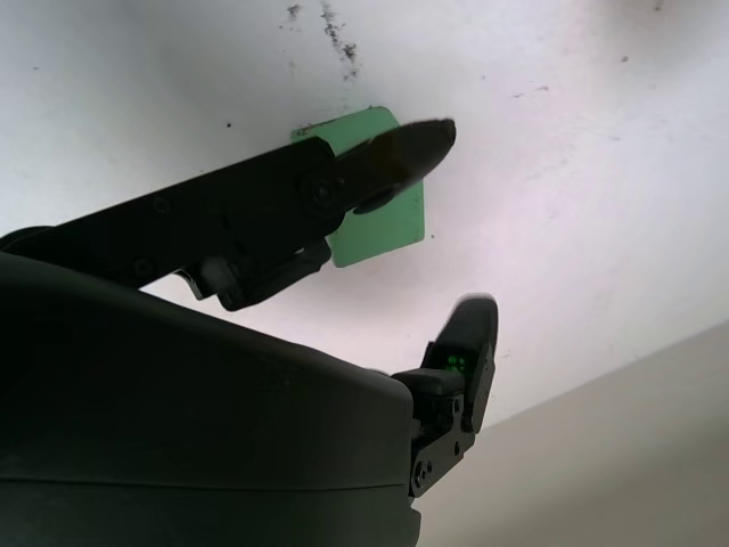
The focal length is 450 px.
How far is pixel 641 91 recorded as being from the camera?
10.59 inches

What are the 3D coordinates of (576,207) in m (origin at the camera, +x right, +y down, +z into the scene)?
(0.153, -0.050, 0.336)

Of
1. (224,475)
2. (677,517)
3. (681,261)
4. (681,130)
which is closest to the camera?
(224,475)

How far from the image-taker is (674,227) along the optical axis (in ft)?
1.326

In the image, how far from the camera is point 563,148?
28.4cm

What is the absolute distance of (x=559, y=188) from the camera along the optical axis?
31.2 cm

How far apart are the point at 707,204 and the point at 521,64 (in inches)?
10.99

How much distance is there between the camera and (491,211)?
305mm

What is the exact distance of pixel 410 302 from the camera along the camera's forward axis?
1.164ft

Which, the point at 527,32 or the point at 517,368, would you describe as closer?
the point at 527,32

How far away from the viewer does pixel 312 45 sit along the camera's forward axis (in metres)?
0.188

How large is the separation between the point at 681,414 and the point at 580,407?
0.144 metres

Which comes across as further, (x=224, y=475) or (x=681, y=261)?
(x=681, y=261)

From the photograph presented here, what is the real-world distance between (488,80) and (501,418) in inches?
20.92

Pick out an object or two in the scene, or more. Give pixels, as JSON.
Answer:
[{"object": "green block", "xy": [388, 225]}]

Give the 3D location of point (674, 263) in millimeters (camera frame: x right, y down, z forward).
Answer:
(310, -11, 457)

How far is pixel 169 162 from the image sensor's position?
0.672ft

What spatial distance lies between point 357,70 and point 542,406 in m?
0.572
